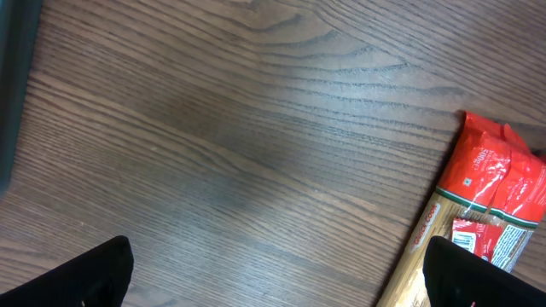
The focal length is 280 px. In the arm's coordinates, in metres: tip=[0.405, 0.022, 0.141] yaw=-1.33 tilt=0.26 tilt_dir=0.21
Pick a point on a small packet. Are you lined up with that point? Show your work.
Small packet: at (474, 235)
Where the gripper would land: (271, 160)
Gap right in the image ≈ 0.158 m
Gap up in the image ≈ -0.051 m
Image right, in the arm's axes = (cos(yaw), sin(yaw)) = (cos(-1.33), sin(-1.33)) = (0.238, -0.971)
Image up, in the arm's axes = (-sin(yaw), cos(yaw)) = (0.971, 0.238)
Move = gap right × image right + gap up × image up = 0.158 × (0.238, -0.971) + (-0.051) × (0.971, 0.238) = (-0.012, -0.166) m
New position = tip + move = (0.405, 0.022) + (-0.012, -0.166) = (0.393, -0.144) m
Distance to move = √((-0.012)² + (-0.166)²) = 0.166 m
Lined up (within 0.02 m)? 0.166 ≥ 0.02, so no
